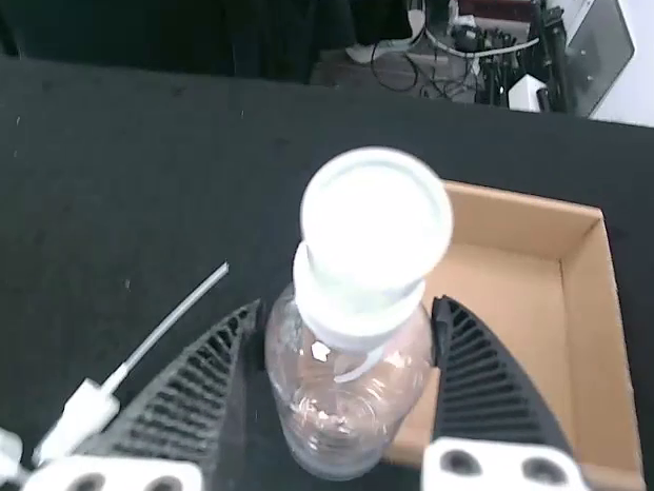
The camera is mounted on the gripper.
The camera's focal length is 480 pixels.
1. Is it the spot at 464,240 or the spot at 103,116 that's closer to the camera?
the spot at 464,240
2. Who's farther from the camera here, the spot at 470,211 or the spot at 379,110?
the spot at 379,110
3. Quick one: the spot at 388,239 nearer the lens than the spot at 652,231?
yes
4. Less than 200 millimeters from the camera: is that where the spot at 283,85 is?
no
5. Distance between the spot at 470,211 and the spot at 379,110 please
130 millimeters
